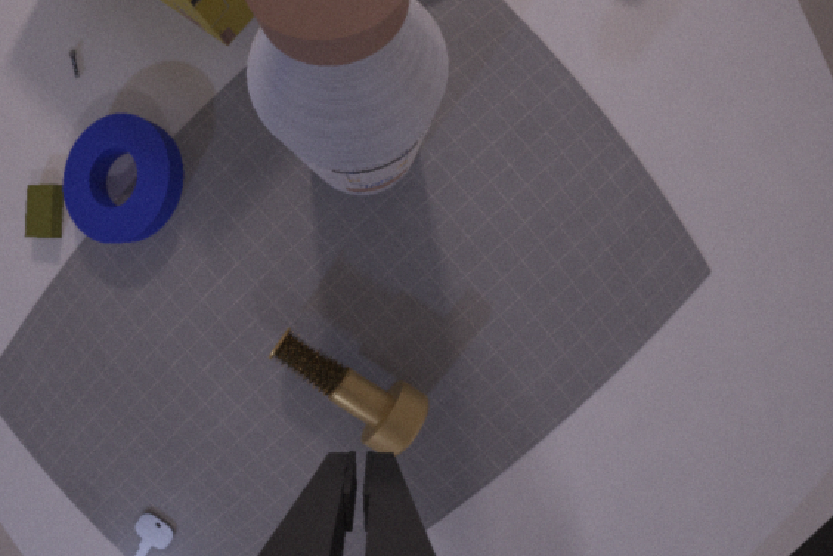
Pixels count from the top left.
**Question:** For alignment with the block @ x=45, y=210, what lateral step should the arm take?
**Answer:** Left: 194 millimeters.

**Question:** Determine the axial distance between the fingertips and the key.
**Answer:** 96 millimeters.

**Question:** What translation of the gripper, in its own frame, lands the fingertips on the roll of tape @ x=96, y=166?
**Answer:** Left: 152 millimeters, up: 112 millimeters and forward: 95 millimeters.

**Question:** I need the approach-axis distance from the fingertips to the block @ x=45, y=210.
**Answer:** 97 millimeters.

